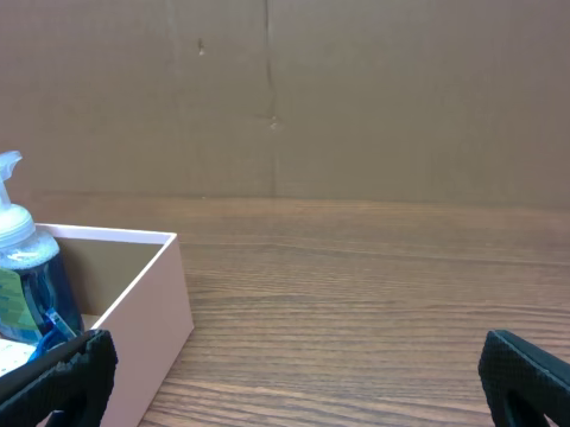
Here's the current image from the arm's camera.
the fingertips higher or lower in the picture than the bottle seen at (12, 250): lower
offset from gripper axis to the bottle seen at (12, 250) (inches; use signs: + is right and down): -8.8, 3.2
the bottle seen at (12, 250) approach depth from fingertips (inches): 7.4
